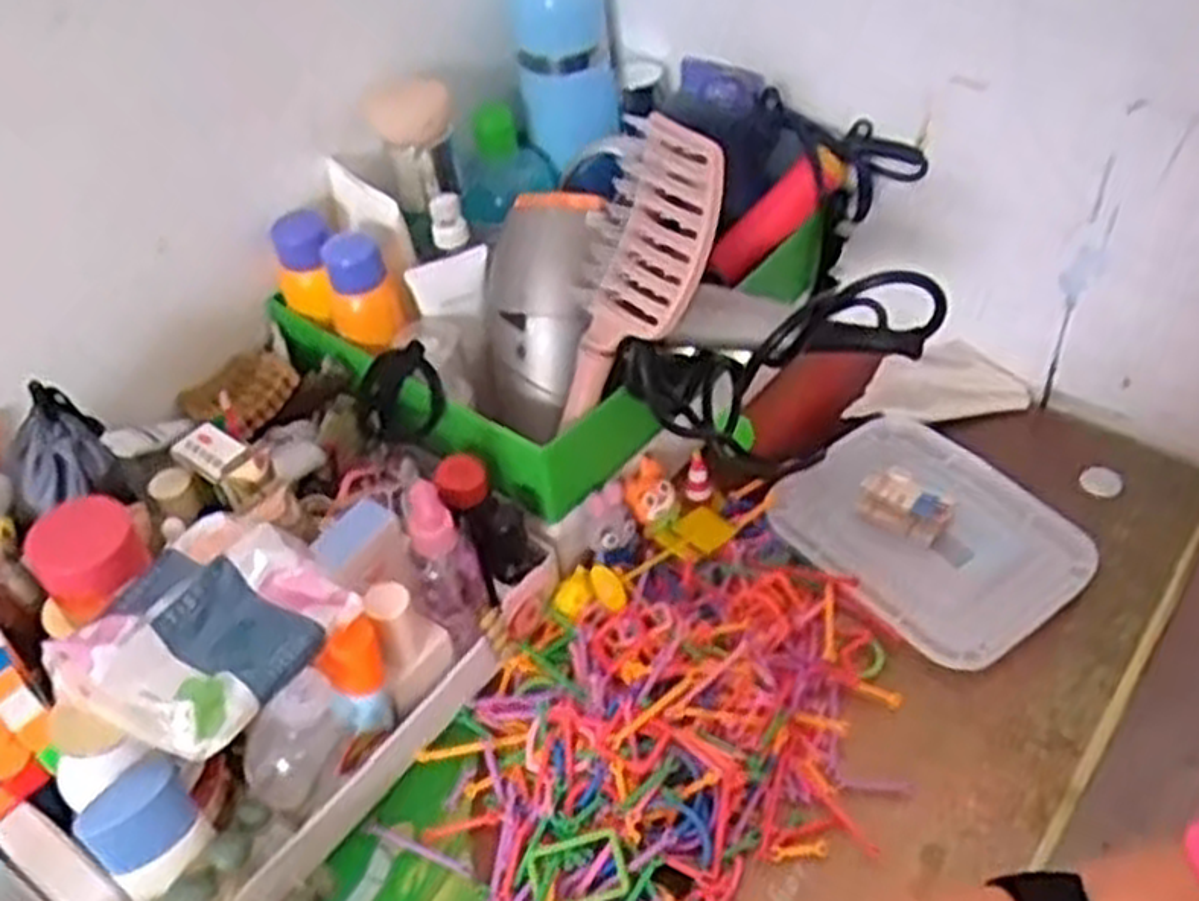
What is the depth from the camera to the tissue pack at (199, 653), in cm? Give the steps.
Edges: (104, 722), (292, 536)
Actual size across the view ≈ 12.0 cm
Apparent size = √((292 − 104)² + (722 − 536)²) = 264 px
Focal length ≈ 1150 px
Distance from the camera = focal length × actual size / apparent size = 1150 × 12.0 / 264 = 52.3 cm
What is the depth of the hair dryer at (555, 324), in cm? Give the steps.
Edges: (484, 280), (812, 280)
Actual size across the view ≈ 19.1 cm
Apparent size = 812 − 484 = 328 px
Distance from the camera = focal length × actual size / apparent size = 1150 × 19.1 / 328 = 67.0 cm
